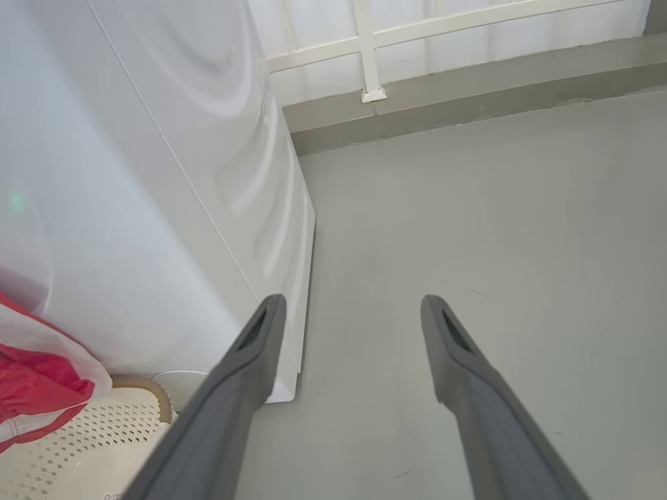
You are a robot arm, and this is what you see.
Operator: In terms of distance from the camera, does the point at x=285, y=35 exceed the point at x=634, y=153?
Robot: Yep
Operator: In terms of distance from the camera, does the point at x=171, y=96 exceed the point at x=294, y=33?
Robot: Nope
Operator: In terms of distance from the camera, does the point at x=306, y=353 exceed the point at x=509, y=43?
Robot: Nope
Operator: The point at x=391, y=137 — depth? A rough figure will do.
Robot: 102 centimetres
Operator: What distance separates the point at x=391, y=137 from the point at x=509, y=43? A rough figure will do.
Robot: 50 centimetres
